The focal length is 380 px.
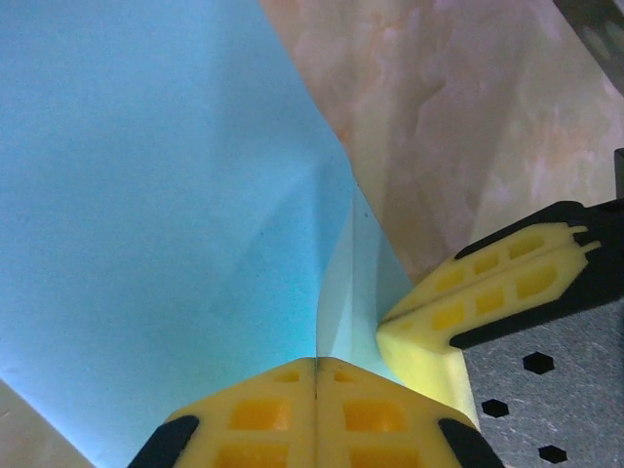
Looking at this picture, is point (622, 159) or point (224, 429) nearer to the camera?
point (224, 429)

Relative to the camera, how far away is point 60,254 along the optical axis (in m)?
0.082

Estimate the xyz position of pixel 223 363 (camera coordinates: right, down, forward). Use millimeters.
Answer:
(-23, 34, 101)

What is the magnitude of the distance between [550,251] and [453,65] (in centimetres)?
8.5

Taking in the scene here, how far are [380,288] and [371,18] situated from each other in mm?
90

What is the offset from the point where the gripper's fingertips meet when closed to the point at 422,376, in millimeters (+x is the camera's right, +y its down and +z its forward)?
(30, 10, 11)

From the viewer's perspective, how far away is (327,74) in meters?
0.117

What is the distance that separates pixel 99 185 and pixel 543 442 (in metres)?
0.119

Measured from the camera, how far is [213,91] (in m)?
0.099

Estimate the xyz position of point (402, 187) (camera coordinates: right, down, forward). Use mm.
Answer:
(31, -16, 133)

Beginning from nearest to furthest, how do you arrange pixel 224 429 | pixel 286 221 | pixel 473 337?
pixel 224 429, pixel 473 337, pixel 286 221

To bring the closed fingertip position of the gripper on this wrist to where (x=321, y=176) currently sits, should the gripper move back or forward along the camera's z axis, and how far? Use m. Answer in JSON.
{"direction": "forward", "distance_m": 0.021}

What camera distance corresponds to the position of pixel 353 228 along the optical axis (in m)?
0.122

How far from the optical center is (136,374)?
90 mm

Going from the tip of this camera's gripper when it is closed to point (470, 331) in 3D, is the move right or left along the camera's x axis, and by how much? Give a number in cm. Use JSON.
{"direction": "right", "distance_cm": 3.7}

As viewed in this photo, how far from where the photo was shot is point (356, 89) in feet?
0.402

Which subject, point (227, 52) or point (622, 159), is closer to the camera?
point (227, 52)

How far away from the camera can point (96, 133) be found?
0.279 ft

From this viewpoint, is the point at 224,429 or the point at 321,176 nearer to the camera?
the point at 224,429

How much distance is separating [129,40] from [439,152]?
10.6cm

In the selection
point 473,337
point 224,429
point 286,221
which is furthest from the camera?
point 286,221

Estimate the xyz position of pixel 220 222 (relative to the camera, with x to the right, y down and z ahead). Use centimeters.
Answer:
(-2.4, -0.3, 10.0)

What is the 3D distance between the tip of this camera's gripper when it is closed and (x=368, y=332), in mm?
35

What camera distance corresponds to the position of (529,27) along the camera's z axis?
173 millimetres

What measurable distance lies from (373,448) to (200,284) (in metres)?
0.058

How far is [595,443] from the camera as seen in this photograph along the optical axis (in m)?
0.085

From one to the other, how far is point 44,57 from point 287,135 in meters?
0.058
